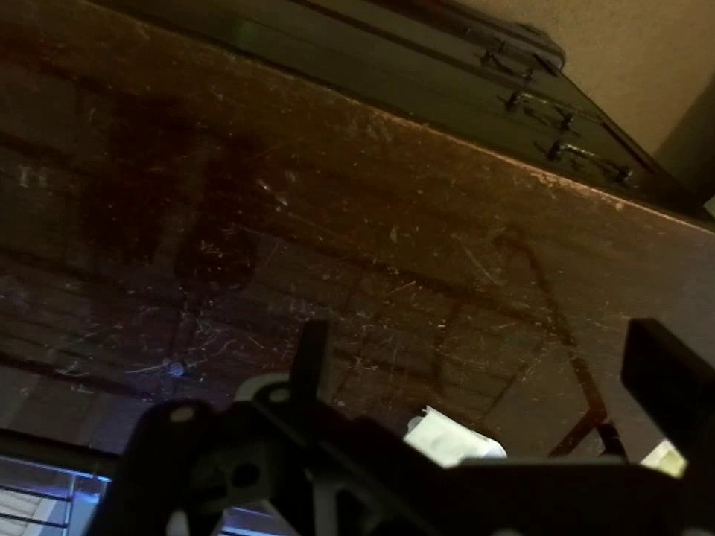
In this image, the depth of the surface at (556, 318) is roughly 42.0 cm.
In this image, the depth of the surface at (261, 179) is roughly 36.5 cm.
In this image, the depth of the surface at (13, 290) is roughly 42.9 cm.
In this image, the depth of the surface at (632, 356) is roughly 15.3 cm.
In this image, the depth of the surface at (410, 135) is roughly 34.3 cm.
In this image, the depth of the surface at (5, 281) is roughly 42.5 cm.
